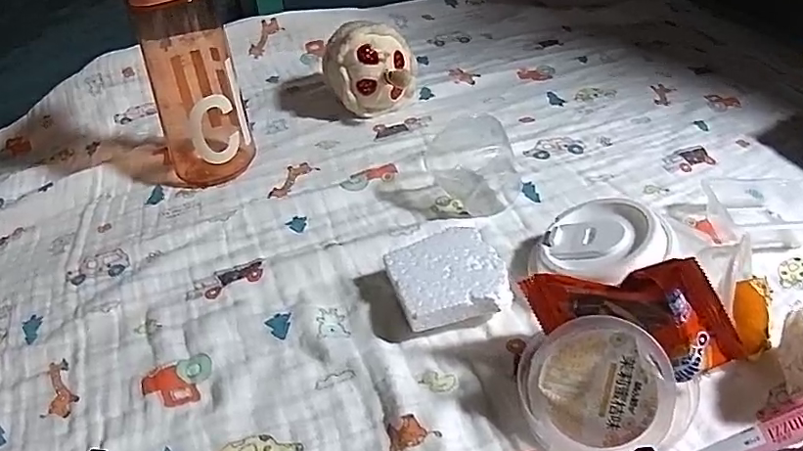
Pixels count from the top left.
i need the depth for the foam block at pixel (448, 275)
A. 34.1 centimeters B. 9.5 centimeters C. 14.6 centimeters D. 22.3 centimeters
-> A.
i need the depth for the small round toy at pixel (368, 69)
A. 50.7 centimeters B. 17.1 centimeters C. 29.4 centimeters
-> A.
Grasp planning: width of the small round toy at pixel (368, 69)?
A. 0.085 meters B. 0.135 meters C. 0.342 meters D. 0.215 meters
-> A.
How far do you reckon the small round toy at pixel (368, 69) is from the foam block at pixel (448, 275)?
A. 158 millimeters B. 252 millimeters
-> B.
